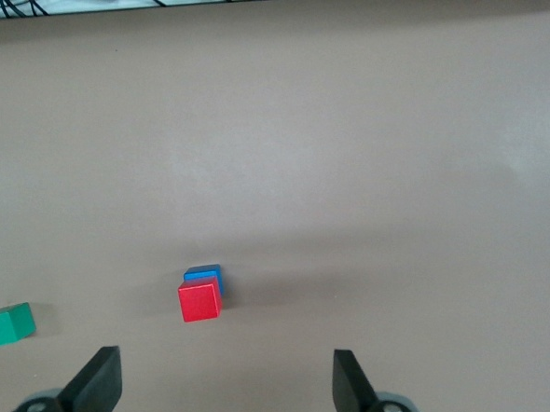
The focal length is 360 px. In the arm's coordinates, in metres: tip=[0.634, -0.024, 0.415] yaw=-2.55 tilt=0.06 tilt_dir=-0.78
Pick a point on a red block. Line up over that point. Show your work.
Red block: pixel (200, 300)
Where the gripper would land: (248, 248)
Error right in the image ≈ -0.063 m
Error up in the image ≈ -0.060 m
Image right, in the arm's axes = (cos(yaw), sin(yaw)) = (cos(-2.55), sin(-2.55)) = (-0.830, -0.558)
Image up, in the arm's axes = (-sin(yaw), cos(yaw)) = (0.558, -0.830)
Move = error right × image right + error up × image up = -0.063 × (-0.830, -0.558) + (-0.060) × (0.558, -0.830) = (0.019, 0.085) m
New position = tip + move = (0.634, -0.024) + (0.019, 0.085) = (0.653, 0.061) m
Distance to move = √(0.019² + 0.085²) = 0.087 m
Lined up already (within 0.02 m)? 0.087 ≥ 0.02, so no
